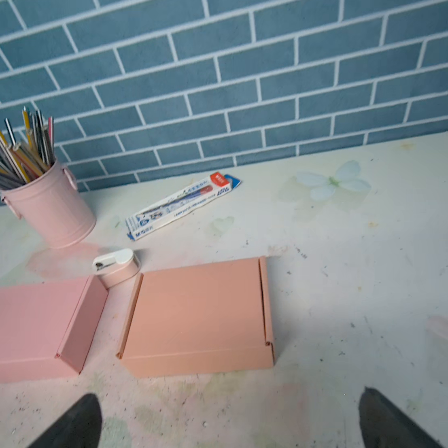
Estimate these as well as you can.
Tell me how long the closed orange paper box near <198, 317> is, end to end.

About 16 centimeters

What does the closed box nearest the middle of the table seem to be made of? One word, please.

Cardboard

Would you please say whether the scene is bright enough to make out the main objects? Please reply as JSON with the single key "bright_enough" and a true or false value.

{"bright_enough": true}

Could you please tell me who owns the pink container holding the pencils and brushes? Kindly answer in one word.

Unknown

